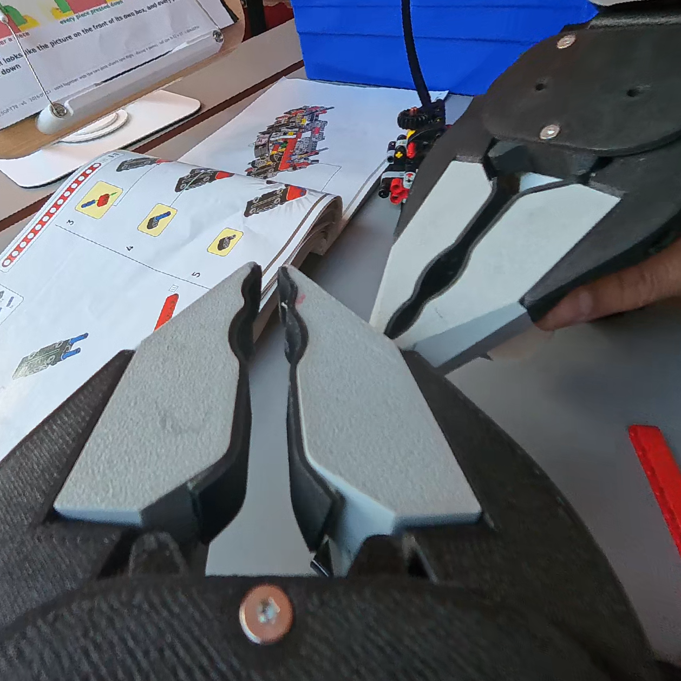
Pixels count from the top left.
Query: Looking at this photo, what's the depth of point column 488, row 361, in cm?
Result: 23 cm
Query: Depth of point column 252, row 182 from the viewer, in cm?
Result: 28 cm
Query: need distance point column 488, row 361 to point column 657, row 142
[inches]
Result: 5 in
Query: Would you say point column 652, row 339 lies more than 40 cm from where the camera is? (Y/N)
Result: N
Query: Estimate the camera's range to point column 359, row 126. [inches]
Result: 16 in
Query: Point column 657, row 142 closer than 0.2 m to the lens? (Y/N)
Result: Y
